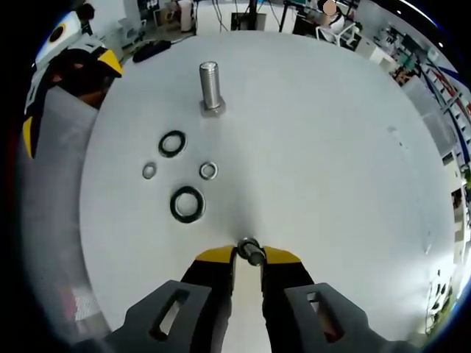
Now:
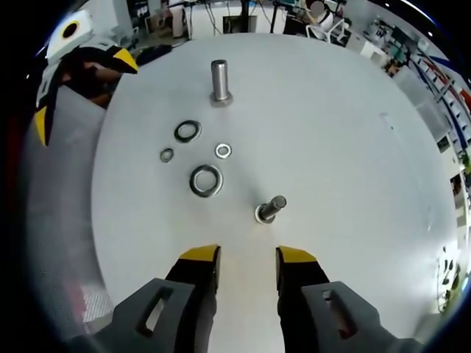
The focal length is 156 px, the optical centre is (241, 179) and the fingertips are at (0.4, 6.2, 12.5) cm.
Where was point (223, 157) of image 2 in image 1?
[208, 178]
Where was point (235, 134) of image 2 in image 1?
[225, 147]
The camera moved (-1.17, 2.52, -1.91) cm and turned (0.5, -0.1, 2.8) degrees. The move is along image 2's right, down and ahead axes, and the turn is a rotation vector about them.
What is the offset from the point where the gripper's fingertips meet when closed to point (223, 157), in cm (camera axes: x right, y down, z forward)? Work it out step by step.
Match in image 1: (208, 178)
Lens distortion: small
With the camera's turn undone = (208, 178) rotated by (-0.5, 0.1, -2.8) degrees = (208, 181)
Disparity in y = 181 - 157 = 24 px
Pixels from centre = 181 - 179 = 2 px
Depth = (focal length × move down - pixels from centre × move ahead) / disparity = (156 × 2.52 - 2 × (-1.91)) / 24 = (393.12 - (-3.82)) / 24 = 396.94 / 24 = 16.5 cm
Right of the camera = (x - centre x) × depth / focal length = (223 - 241) × 16.5 / 156 = -1.9 cm
Down from the camera = (y - centre y) × depth / focal length = (157 - 179) × 16.5 / 156 = -2.3 cm
From the fingertips = (right, down, depth) - fingertips = (-1.9, -2.3, 16.5) - (0.4, 6.2, 12.5) = (-2.3, -8.5, 4.0) cm
Between the fingers? no
